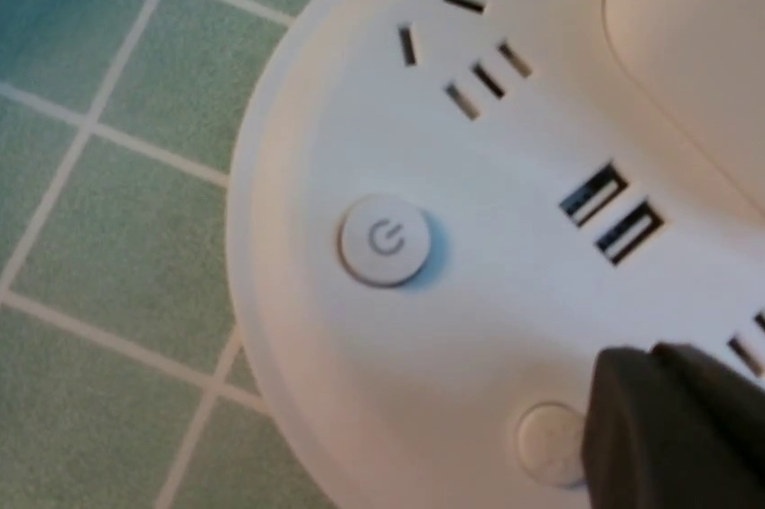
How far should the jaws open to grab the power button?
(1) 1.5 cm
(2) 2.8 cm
1
